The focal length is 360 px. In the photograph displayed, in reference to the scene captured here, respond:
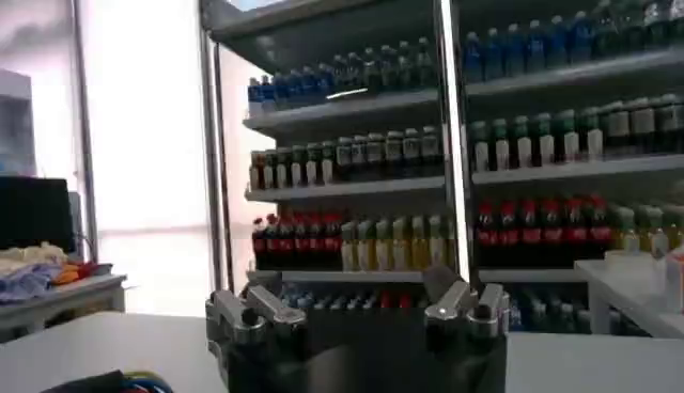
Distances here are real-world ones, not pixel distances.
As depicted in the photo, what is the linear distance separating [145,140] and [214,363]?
2571 millimetres

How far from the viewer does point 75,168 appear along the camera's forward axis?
289.6 cm

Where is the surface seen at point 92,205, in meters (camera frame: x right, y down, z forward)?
(-2.066, 0.018, 2.856)

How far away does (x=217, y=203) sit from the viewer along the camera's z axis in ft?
7.878

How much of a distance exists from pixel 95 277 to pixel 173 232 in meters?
1.209

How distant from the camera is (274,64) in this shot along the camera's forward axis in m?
1.799

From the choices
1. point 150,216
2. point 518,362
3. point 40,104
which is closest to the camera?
point 518,362

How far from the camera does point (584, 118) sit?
1224mm

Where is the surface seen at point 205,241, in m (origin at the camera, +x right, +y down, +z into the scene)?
(-0.982, 0.269, 2.473)

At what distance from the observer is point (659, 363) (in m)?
0.459

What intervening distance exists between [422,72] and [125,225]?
2.518 meters

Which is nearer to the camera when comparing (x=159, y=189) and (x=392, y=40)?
(x=392, y=40)

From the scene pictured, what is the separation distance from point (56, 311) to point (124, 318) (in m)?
0.605

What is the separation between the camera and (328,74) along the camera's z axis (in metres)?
1.554

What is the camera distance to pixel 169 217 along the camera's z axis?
2.584m

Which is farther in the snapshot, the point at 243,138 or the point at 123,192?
the point at 123,192

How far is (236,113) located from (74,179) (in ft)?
5.492

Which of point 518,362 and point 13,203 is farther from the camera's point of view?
point 13,203

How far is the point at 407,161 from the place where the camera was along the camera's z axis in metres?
1.429

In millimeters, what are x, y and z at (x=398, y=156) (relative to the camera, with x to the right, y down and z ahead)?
(210, -189, 1433)

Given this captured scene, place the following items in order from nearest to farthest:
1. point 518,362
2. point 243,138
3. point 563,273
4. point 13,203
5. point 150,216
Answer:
point 518,362 → point 563,273 → point 13,203 → point 243,138 → point 150,216

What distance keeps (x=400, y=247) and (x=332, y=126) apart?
2.234 ft

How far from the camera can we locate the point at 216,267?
2.395 meters
